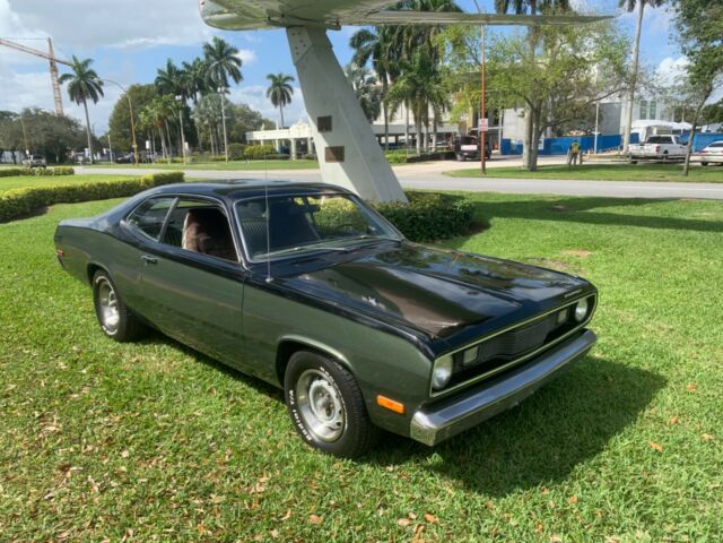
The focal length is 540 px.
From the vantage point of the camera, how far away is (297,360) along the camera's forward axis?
3.12m

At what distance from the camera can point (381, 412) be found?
2.77 metres

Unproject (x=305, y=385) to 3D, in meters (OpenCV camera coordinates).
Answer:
(-0.33, 0.67, 3.20)

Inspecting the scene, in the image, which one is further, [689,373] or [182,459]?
[689,373]

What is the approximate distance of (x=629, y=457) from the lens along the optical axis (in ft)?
10.2

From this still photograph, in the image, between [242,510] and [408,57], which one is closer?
[242,510]

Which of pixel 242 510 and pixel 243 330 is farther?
pixel 243 330

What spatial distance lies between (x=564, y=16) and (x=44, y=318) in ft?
34.2

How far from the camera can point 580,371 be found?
166 inches

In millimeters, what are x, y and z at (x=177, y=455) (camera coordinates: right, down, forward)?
(-1103, 1103, 3244)

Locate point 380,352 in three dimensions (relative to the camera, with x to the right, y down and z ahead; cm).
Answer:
(9, 40, 269)

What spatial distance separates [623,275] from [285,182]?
15.6 feet

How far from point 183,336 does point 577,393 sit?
2.94 m

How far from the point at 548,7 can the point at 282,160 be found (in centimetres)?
3588

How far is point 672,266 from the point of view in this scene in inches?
286

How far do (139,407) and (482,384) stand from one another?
242 centimetres

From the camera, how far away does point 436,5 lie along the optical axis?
42.8 metres

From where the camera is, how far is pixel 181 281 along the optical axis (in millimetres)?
3902

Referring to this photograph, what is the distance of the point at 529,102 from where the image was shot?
1080 inches

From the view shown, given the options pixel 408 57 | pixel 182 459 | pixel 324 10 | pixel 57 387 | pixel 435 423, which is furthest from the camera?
pixel 408 57

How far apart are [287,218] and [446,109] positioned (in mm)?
52629

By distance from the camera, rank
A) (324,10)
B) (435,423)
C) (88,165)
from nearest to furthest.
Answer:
(435,423), (324,10), (88,165)

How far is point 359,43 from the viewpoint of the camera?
5147 centimetres
